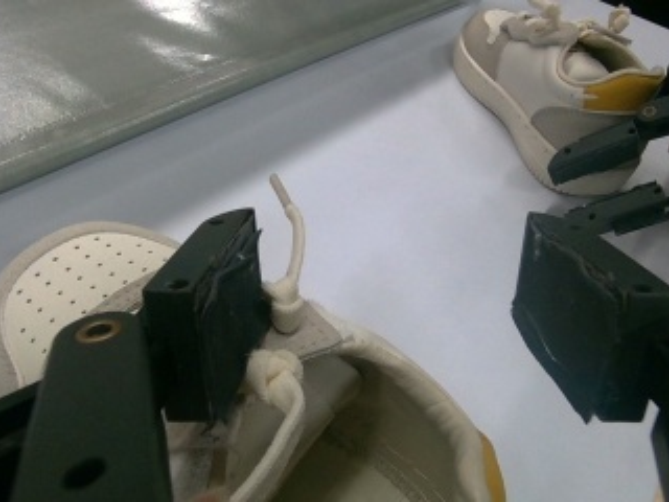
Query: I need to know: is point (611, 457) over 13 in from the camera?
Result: no
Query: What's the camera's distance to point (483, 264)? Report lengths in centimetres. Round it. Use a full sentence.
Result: The distance between the lens and point (483, 264) is 21 cm.
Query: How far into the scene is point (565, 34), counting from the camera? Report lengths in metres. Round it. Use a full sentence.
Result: In camera coordinates, point (565, 34) has a depth of 0.23 m.
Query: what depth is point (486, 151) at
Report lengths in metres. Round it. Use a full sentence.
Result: Point (486, 151) has a depth from the camera of 0.26 m.
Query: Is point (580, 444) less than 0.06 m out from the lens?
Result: no
